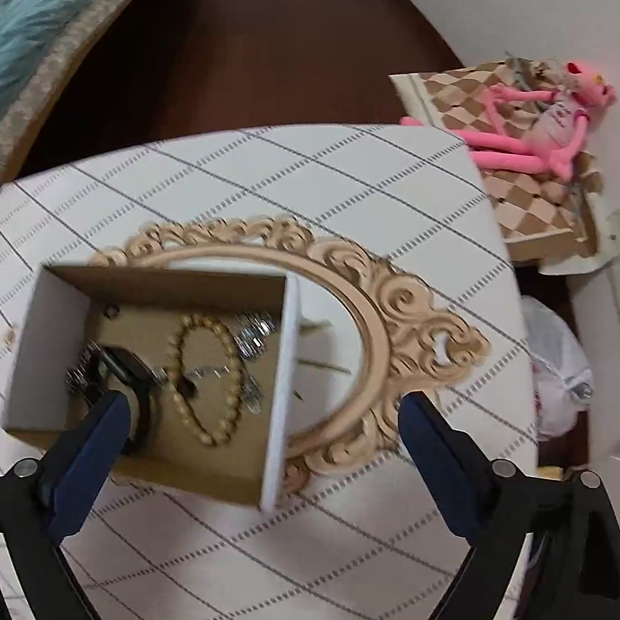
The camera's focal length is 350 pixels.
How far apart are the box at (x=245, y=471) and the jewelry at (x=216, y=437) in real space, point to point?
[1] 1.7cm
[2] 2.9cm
2
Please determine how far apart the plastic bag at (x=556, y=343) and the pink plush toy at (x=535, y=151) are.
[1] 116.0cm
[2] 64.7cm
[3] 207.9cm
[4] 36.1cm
4
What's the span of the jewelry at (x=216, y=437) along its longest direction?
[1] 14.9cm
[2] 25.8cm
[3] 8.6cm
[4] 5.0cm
3
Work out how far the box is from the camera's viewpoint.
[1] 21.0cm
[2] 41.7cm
1
